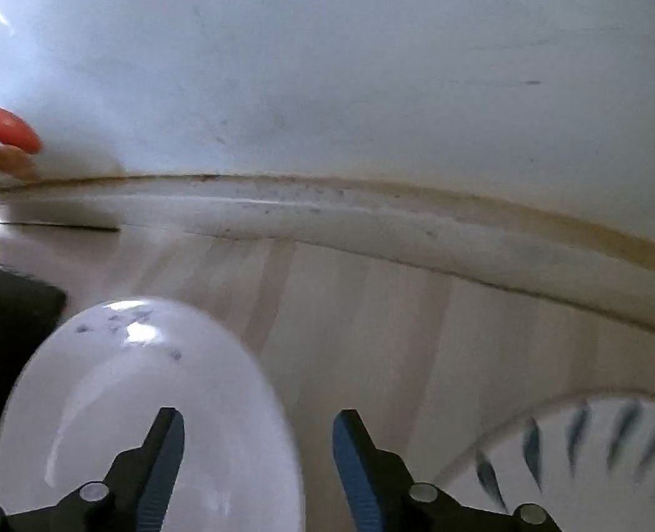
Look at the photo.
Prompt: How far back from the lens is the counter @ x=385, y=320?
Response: About 7.1 inches.

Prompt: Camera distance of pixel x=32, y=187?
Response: Estimated at 10.3 inches.

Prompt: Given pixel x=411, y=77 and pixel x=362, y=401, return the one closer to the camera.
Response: Pixel x=411, y=77 sits closer.

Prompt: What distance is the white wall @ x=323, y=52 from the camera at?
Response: Depth: 4.4 inches.

